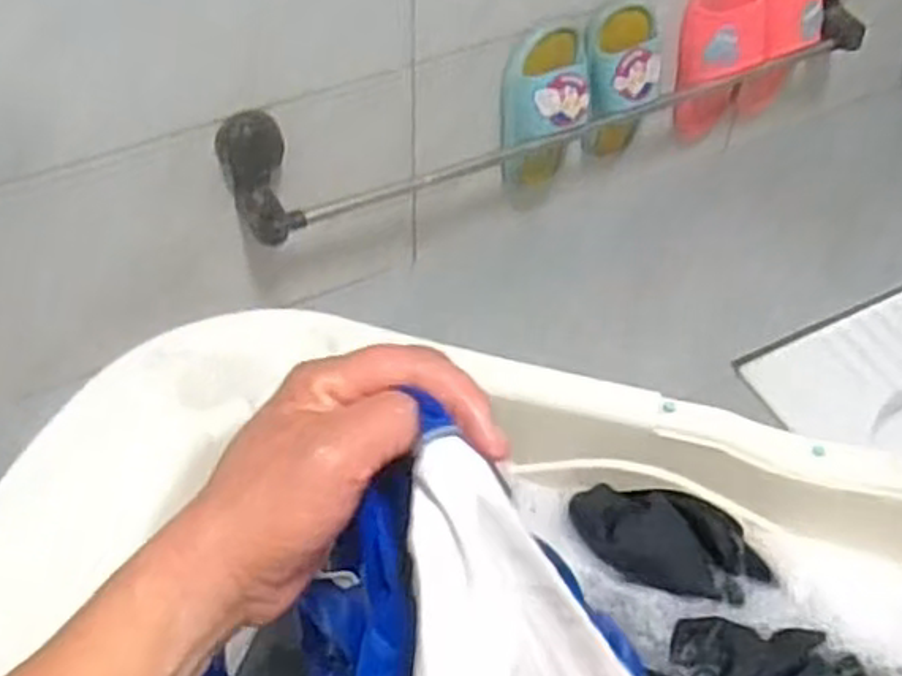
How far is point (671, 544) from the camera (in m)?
0.816
